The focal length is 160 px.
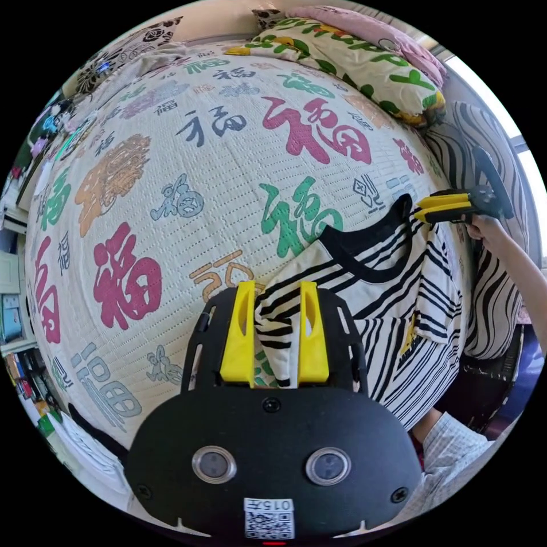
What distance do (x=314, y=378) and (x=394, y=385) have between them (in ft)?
0.981

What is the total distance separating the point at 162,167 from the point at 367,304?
34.2 cm

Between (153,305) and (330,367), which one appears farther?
(153,305)

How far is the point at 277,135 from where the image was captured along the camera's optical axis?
0.193 m

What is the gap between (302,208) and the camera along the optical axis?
188 mm

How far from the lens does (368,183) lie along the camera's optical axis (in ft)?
0.703

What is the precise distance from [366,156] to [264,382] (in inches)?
15.72

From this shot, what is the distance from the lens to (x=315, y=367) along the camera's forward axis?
0.062 meters

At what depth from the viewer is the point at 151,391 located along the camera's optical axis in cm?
14.1

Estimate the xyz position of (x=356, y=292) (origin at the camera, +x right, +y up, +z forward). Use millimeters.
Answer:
(109, -24, 192)

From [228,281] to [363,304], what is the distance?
17.3 cm

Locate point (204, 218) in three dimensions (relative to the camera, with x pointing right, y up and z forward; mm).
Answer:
(-79, 63, 170)

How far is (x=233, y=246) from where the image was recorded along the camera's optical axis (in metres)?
0.173

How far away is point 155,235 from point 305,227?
0.181m

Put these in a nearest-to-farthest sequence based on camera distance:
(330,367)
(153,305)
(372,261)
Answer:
(330,367) → (153,305) → (372,261)

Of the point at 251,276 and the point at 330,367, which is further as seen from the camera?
the point at 251,276

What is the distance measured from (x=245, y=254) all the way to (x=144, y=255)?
125 mm

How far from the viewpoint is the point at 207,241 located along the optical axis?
6.65 inches

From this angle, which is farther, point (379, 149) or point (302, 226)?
point (379, 149)

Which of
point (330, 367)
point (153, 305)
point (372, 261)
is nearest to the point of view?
point (330, 367)

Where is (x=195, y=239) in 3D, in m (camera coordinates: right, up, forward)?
(-0.087, 0.038, 0.167)

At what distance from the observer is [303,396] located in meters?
0.046

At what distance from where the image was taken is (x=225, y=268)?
0.558 ft
